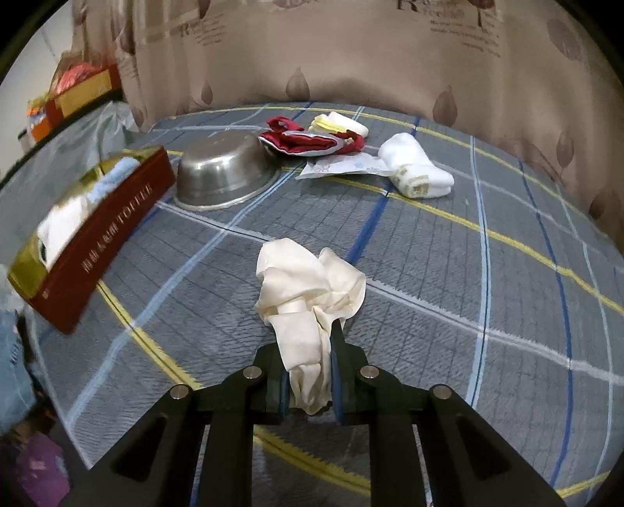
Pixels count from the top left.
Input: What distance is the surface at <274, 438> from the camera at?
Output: ~9.2cm
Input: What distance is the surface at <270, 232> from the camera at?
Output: ~18.4cm
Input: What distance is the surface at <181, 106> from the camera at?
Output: ~53.9cm
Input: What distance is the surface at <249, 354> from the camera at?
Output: ~12.1cm
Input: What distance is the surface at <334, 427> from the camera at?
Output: ~9.6cm
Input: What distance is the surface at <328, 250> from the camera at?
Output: ~12.7cm
